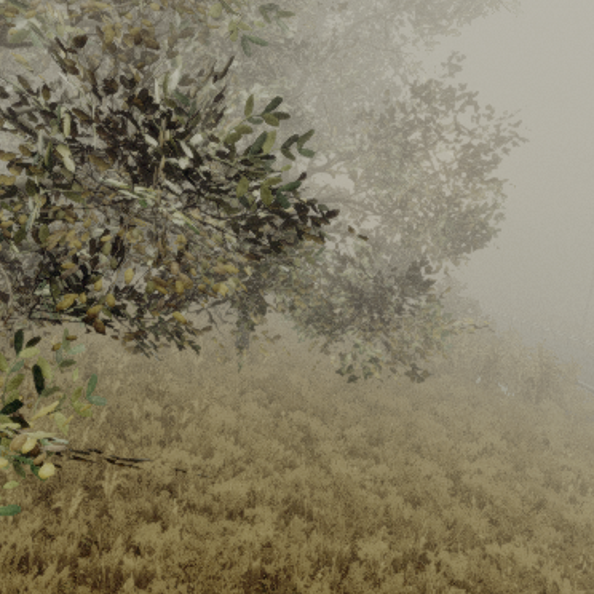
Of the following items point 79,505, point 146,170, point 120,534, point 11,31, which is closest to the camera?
point 11,31

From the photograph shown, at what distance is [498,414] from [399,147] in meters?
8.00

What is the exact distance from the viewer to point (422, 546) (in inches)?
288

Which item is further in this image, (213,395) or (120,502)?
(213,395)

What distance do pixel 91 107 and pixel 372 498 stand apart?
6.86 meters

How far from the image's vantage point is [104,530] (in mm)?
6727

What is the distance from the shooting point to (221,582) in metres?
5.59

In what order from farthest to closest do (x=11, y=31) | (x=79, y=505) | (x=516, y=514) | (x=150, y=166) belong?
(x=516, y=514), (x=79, y=505), (x=150, y=166), (x=11, y=31)

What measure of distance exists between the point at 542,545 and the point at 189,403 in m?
6.49

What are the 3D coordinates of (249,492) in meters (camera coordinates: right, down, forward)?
(-0.73, 2.90, 8.02)

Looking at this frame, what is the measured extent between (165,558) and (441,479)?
208 inches

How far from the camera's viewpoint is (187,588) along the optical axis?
5718 millimetres

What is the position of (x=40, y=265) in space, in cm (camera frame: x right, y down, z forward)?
(-230, -30, 451)

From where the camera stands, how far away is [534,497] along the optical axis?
9.73 metres

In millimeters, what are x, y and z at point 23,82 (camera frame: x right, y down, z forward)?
(-2197, -1728, 3888)

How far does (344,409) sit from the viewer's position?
12.0 meters

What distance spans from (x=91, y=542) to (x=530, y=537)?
6.83 meters

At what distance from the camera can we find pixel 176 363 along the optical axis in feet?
42.9

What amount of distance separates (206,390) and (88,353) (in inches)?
130

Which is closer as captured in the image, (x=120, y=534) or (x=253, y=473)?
(x=120, y=534)

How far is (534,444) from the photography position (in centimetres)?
1281

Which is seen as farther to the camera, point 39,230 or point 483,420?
point 483,420

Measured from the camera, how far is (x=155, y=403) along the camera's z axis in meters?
9.72
